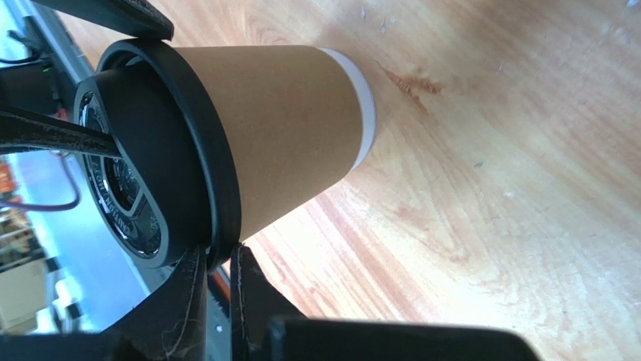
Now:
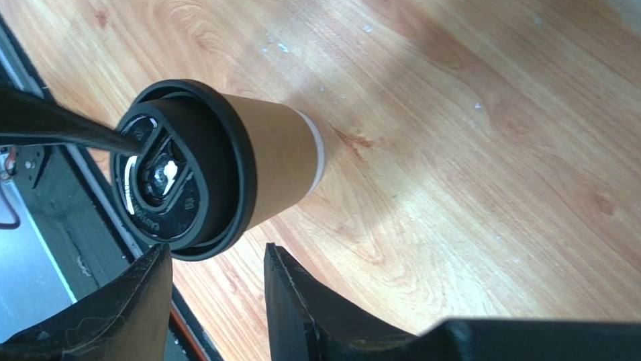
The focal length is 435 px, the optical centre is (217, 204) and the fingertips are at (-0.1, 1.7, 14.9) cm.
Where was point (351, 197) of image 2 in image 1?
[414, 167]
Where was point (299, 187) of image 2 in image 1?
[335, 162]
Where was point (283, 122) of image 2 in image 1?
[300, 75]
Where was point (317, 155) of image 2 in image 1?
[361, 113]
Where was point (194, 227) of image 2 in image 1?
[162, 248]
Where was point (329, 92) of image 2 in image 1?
[373, 16]
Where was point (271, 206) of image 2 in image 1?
[294, 192]
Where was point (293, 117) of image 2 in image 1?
[321, 63]
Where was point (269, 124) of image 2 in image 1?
[270, 85]
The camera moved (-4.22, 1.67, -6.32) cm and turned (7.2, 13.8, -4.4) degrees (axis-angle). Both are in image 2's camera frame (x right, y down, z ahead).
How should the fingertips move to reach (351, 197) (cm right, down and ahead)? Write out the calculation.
In image 1: (414, 167)
Lens distortion: small
Without the rotation = (414, 167) rotated by (-7.2, -13.8, 4.4) degrees = (298, 233)
Parallax in x = 298 − 351 = -53 px
Pixels from centre = 298 − 217 = 81 px
Depth = (focal length × move right − pixels from centre × move ahead) ÷ parallax = (435 × (-4.22) − 81 × (-6.32)) ÷ (-53) = (-1835.7 − (-511.92)) ÷ (-53) = -1323.78 ÷ (-53) = 25.0 cm
Right of the camera = (x − centre x) × depth ÷ focal length = (351 − 217) × 25.0 ÷ 435 = 7.7 cm
Down from the camera = (y − centre y) × depth ÷ focal length = (197 − 204) × 25.0 ÷ 435 = -0.4 cm
From the fingertips = (right, down, depth) − fingertips = (7.7, -0.4, 25.0) − (-0.1, 1.7, 14.9) = (7.8, -2.1, 10.1) cm
Is that point where the fingertips would close? no
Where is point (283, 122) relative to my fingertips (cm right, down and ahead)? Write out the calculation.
In image 1: (300, 75)
Lens distortion: small
Without the rotation = (300, 75) rotated by (-7.2, -13.8, 4.4) degrees = (201, 137)
Parallax in x = 201 − 283 = -82 px
Pixels from centre = 201 − 217 = -16 px
Depth = (focal length × move right − pixels from centre × move ahead) ÷ parallax = (435 × (-4.22) − (-16) × (-6.32)) ÷ (-82) = (-1835.7 − 101.12) ÷ (-82) = -1936.82 ÷ (-82) = 23.6 cm
Right of the camera = (x − centre x) × depth ÷ focal length = (283 − 217) × 23.6 ÷ 435 = 3.6 cm
Down from the camera = (y − centre y) × depth ÷ focal length = (122 − 204) × 23.6 ÷ 435 = -4.4 cm
From the fingertips = (right, down, depth) − fingertips = (3.6, -4.4, 23.6) − (-0.1, 1.7, 14.9) = (3.7, -6.1, 8.7) cm
Is that point where the fingertips would close? no
